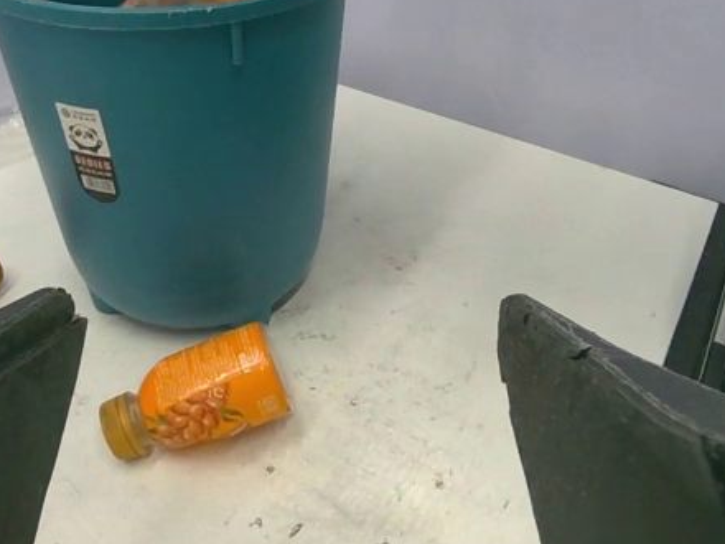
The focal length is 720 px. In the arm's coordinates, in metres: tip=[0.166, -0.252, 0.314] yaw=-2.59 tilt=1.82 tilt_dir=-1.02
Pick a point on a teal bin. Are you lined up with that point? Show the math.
Teal bin: at (175, 99)
Spot straight below the gripper: below the image
Gap right in the image ≈ -0.069 m
Gap up in the image ≈ 0.243 m
Image right, in the arm's axes = (cos(yaw), sin(yaw)) = (cos(-2.59), sin(-2.59)) = (-0.852, -0.524)
Image up, in the arm's axes = (-sin(yaw), cos(yaw)) = (0.524, -0.852)
Move = gap right * image right + gap up * image up = -0.069 * (-0.852, -0.524) + 0.243 * (0.524, -0.852) = (0.186, -0.171) m
Goal = tip + move = (0.166, -0.252) + (0.186, -0.171) = (0.352, -0.423) m
Length of the move = sqrt(0.186^2 + (-0.171)^2) = 0.253 m
Lined up (within 0.02 m)? 0.253 >= 0.02, so no
